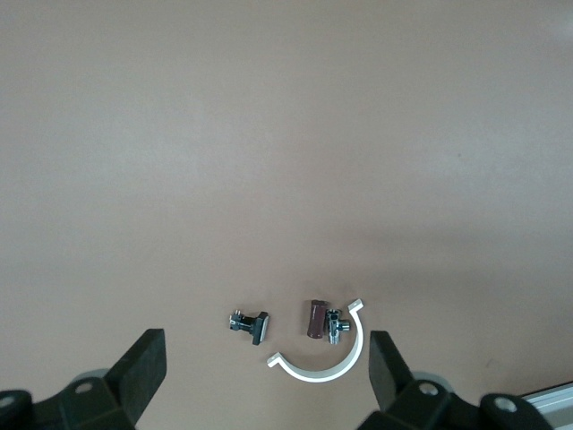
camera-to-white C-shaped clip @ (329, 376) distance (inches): 23.9
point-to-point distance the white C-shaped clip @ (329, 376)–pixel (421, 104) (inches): 19.6
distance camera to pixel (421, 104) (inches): 23.2
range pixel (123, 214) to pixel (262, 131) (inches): 11.1
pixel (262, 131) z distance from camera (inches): 23.3
